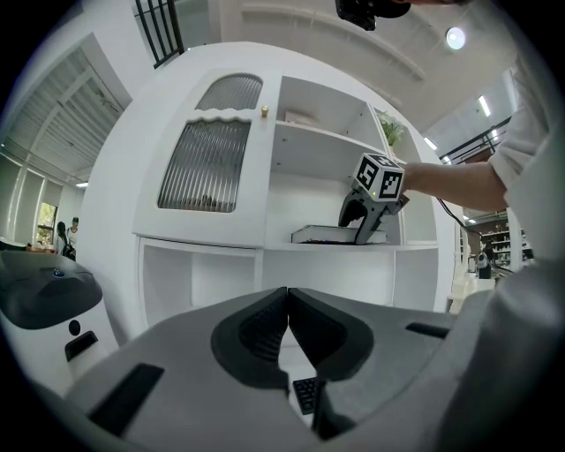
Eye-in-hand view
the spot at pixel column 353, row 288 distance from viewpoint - 52.4 centimeters
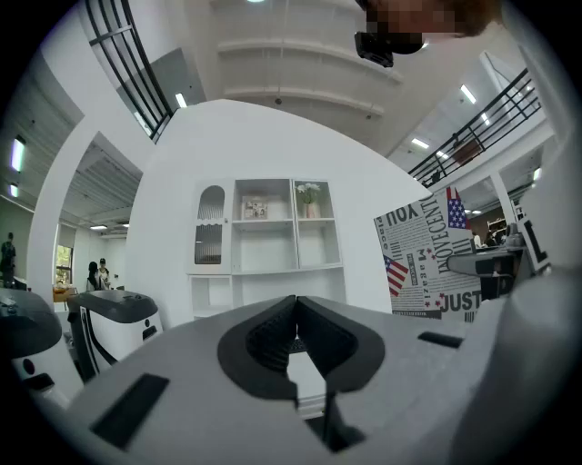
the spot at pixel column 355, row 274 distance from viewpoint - 105.2 centimeters
